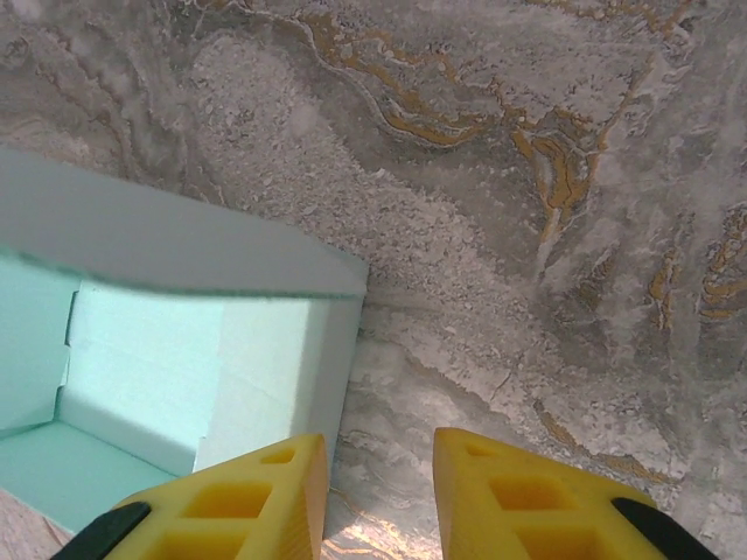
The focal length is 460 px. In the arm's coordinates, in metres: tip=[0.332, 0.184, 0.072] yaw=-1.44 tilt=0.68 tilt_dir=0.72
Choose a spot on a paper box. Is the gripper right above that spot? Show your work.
Paper box: pixel (177, 331)
Where the gripper would land: (451, 409)
Offset right in the image ≈ -0.111 m
Offset up in the image ≈ 0.027 m
Image right, in the arm's axes = (cos(yaw), sin(yaw)) = (cos(-1.44), sin(-1.44)) = (0.130, -0.991)
Image up, in the arm's axes = (-sin(yaw), cos(yaw)) = (0.991, 0.130)
Move = offset right × image right + offset up × image up = -0.111 × (0.130, -0.991) + 0.027 × (0.991, 0.130) = (0.012, 0.114) m
New position = tip + move = (0.332, 0.184) + (0.012, 0.114) = (0.344, 0.298) m
Length of the move = √(0.012² + 0.114²) = 0.115 m
Lined up (within 0.02 m)? 0.115 ≥ 0.02, so no
